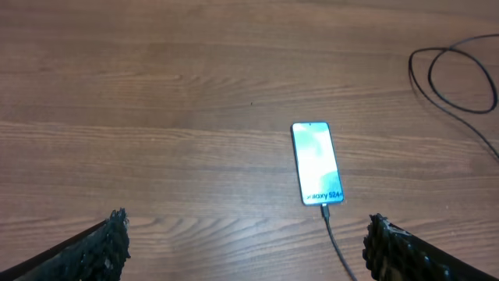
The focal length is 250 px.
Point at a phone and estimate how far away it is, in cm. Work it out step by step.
Pixel: (320, 179)
Edge pixels: (309, 123), (324, 202)
Apparent size = √((324 - 309)² + (202 - 123)²) = 80 px
Physical size ≈ 15.4 cm
Depth = focal length · physical size / apparent size = 250 · 15.4 / 80 = 48.1 cm
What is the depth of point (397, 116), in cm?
53.8
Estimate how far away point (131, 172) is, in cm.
43.7
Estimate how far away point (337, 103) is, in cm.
53.5
